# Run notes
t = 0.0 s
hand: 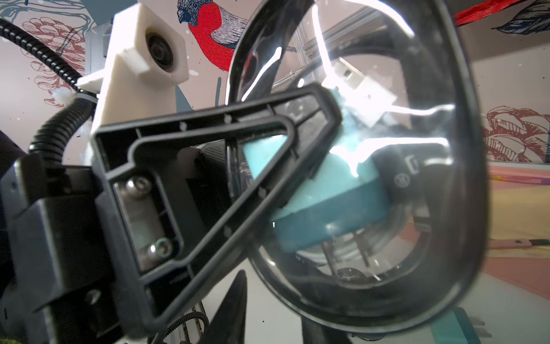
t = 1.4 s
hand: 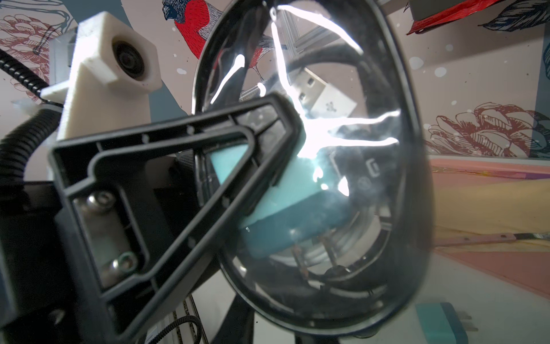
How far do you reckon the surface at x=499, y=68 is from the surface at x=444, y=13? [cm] Approximately 23.0 cm
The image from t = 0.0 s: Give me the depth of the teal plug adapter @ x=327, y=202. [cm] Approximately 6.0 cm
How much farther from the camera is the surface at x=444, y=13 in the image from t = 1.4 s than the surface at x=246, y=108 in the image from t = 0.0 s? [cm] 25.7 cm
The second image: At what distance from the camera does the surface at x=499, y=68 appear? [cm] Approximately 41.6 cm
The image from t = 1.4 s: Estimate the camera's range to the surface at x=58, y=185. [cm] Approximately 6.1 cm
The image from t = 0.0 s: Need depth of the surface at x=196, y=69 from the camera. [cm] Approximately 55.1 cm
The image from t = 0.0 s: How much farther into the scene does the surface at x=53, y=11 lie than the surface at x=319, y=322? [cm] Approximately 32.7 cm
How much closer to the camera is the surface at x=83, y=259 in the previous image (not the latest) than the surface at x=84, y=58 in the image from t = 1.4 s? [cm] 3.3 cm
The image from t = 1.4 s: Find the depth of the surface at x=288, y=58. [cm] Approximately 6.0 cm
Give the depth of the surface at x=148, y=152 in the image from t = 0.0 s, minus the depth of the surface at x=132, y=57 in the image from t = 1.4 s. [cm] -4.4 cm
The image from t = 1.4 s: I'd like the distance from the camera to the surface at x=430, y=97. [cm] Approximately 52.7 cm
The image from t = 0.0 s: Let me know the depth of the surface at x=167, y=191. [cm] Approximately 6.7 cm
